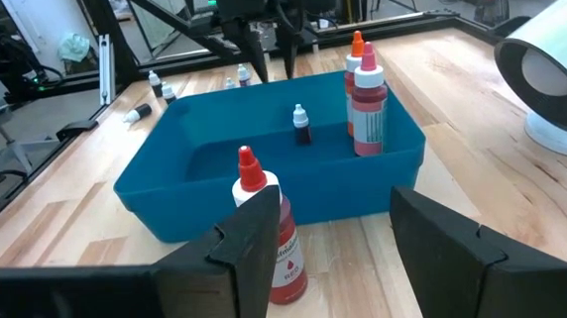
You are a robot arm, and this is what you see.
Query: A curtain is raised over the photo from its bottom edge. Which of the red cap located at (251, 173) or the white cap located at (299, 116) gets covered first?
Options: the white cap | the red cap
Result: the red cap
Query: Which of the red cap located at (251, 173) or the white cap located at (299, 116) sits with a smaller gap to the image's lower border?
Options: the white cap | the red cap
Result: the red cap
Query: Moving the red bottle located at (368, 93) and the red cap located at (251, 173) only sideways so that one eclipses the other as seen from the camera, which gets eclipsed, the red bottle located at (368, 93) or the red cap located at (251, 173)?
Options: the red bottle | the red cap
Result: the red bottle
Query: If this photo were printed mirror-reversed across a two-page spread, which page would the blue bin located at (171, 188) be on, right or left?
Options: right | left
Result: right
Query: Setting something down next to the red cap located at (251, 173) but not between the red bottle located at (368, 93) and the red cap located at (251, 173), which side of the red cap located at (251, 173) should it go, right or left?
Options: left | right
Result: left
